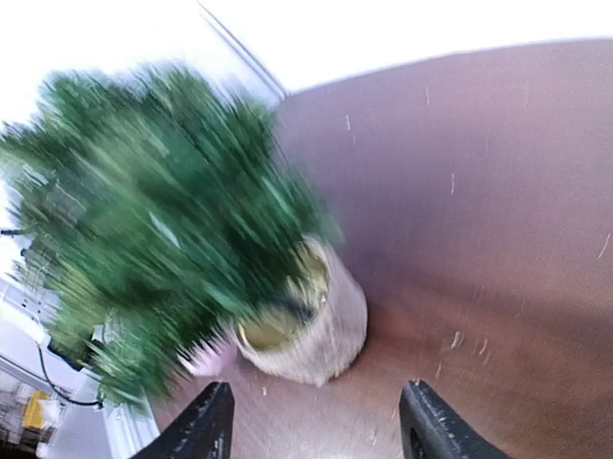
> The tan pot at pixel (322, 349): still ahead of the fingertips after they advance 2.3 in in the direction they face?
yes
> If I wanted my jaws lined up with the tan pot, how far would I slide sideways, in inches?
0.2 in to the right
